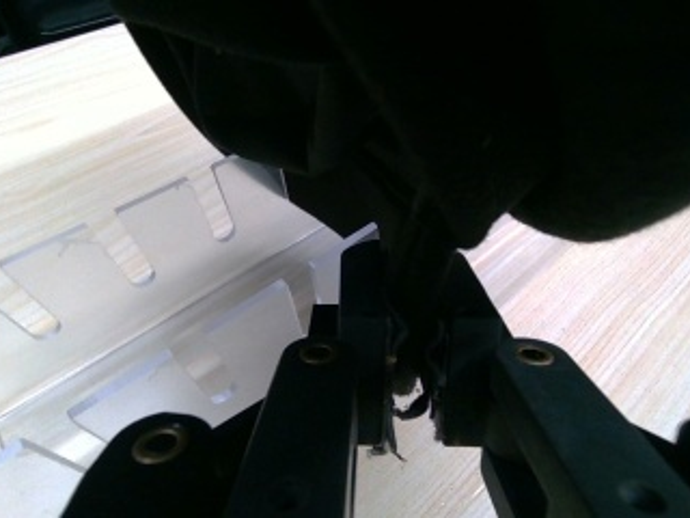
Q1. For the surface at (1, 227) and the cap at (550, 106), whose distance to the camera is larger?
A1. I'd go with the surface at (1, 227).

Q2. Need depth of the rack at (119, 281) from the camera.
A2. The depth is 7.3 inches.

Q3. Find the distance between the cap at (550, 106) and the rack at (119, 281).
A3. Around 6.8 inches, point to point.

Q4. Tell which is farther away: the surface at (152, 89) or the surface at (415, 424).
A4. The farther one is the surface at (152, 89).

Q5. what depth is the surface at (257, 430) at
A5. Depth: 2.3 inches.

Q6. Let me know the depth of the surface at (80, 42).
A6. The camera is 15.6 inches from the surface at (80, 42).

Q7. how far away is the surface at (7, 478) from the camera in this shot
A7. Somewhere near 4.6 inches.

